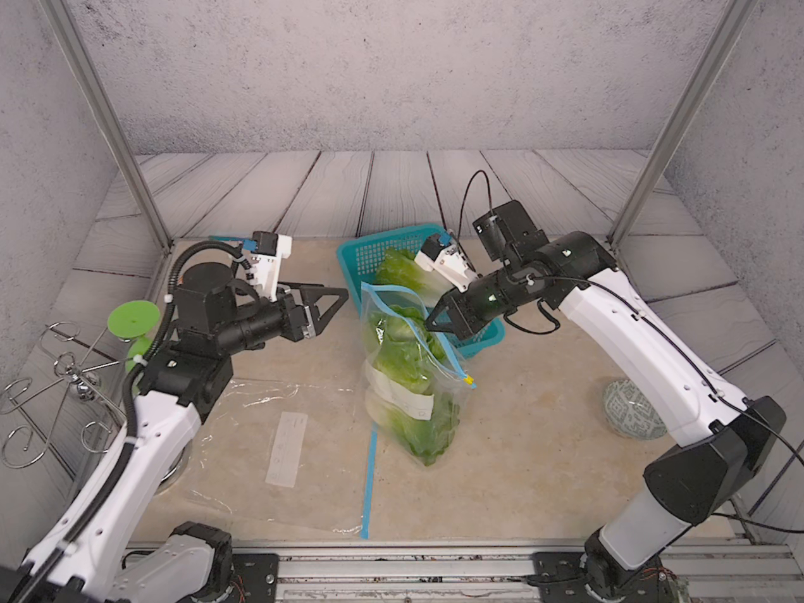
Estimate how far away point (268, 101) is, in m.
0.992
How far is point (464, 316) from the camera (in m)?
0.639
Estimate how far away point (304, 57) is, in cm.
92.5
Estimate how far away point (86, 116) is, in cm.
95.3
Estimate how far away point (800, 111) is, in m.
0.743
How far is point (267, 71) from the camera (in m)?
0.945
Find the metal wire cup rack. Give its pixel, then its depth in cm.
(77, 371), 64.8 cm
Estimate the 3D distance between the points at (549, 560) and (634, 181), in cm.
84.9
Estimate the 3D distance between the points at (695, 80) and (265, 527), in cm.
114.9
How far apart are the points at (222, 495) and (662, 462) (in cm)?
67.9
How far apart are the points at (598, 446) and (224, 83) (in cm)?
101.2
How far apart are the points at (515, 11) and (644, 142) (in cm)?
44.1
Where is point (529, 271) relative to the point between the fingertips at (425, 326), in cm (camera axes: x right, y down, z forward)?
9.1, -8.3, -20.0
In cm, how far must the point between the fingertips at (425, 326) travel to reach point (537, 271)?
24.6
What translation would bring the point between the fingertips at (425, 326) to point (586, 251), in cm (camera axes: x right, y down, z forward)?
15.3, -10.6, -20.4
